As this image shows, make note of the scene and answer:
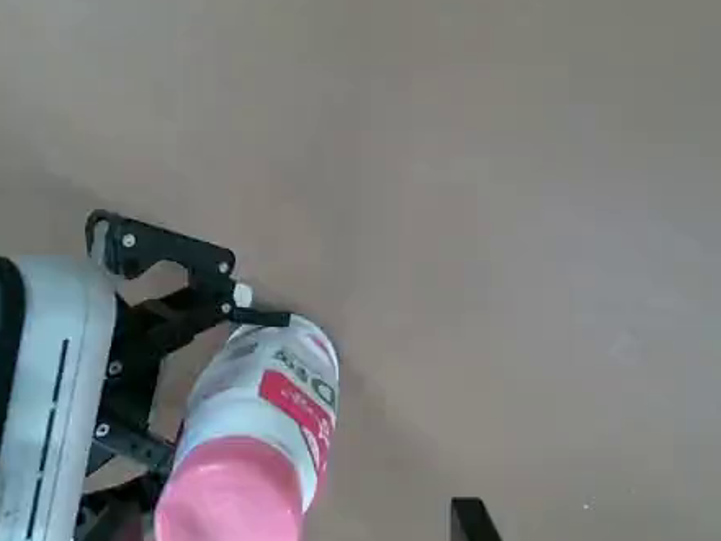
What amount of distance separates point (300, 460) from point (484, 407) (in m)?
0.21

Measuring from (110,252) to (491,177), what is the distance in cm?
21.8

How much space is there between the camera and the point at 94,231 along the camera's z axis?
9.22 inches

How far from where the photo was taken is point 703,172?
0.37m

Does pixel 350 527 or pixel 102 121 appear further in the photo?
pixel 350 527

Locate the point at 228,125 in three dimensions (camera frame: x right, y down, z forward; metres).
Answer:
(-0.074, -0.080, 0.350)

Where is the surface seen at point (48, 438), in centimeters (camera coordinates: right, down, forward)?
(-7.8, 4.2, 15.2)

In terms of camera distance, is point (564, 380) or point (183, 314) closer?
point (183, 314)

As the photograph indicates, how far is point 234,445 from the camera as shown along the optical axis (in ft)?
0.56

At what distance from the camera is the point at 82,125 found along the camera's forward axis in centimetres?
34.5

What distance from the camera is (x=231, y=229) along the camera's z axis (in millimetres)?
354

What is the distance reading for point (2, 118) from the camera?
34.2 centimetres

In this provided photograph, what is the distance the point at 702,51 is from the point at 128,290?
349 mm

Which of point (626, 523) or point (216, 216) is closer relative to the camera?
point (216, 216)

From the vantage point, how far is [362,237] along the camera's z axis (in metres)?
0.36

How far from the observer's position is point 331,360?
13.04 inches

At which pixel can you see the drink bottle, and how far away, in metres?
(277,401), 0.202 metres

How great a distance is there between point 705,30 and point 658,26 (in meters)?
0.03
